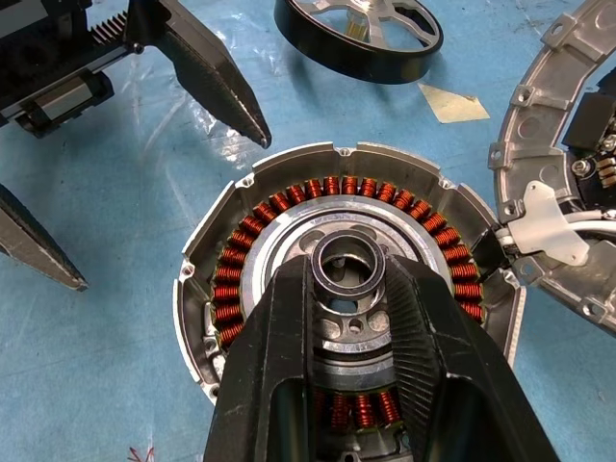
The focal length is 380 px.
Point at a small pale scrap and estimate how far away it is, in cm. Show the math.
Position in the image: (452, 108)
Opposite edges: (428, 102), (489, 117)
Size in pixels = sqrt((489 - 428)**2 + (117 - 102)**2) = 63 px
Physical size ~ 2.9 cm
Distance from the camera = focal length * physical size / size in pixels = 380 * 2.9 / 63 = 17.5 cm
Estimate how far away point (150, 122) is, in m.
0.19
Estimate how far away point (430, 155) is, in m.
0.17
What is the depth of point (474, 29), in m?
0.22
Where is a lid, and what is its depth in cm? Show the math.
Position in the image: (554, 192)
Opposite edges: (552, 24), (552, 295)
Size in pixels = 295 - 24 = 271 px
Physical size ~ 7.2 cm
Distance from the camera = focal length * physical size / size in pixels = 380 * 7.2 / 271 = 10.1 cm
